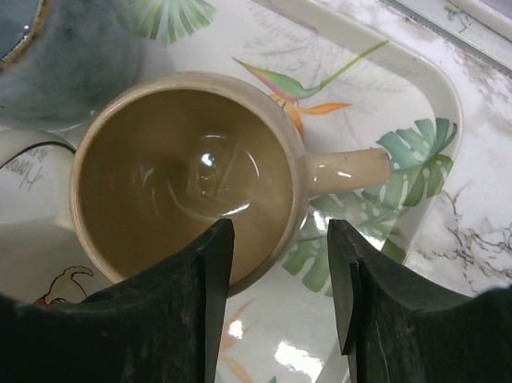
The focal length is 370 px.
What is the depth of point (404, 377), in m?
0.061
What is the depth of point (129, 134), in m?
0.150
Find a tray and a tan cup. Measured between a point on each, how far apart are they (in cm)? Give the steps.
Tray: pixel (214, 17), depth ~ 22.6 cm
Tan cup: pixel (189, 150), depth ~ 18.6 cm
Offset in the image plane ~ 8.7 cm
Depth offset = 22.6 - 18.6 = 4.0 cm
Total distance = sqrt(offset in the image plane**2 + depth offset**2) = sqrt(8.7**2 + 4.0**2) = 9.6 cm
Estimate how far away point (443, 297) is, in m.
0.070
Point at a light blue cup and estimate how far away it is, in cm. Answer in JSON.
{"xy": [68, 36], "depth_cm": 14.7}
